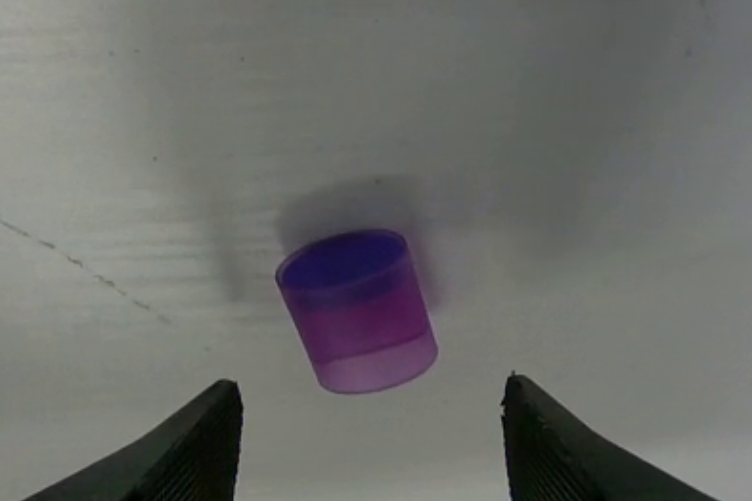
- Distance from the end of the fingers to the purple cap, please.
- Approx. 17 mm
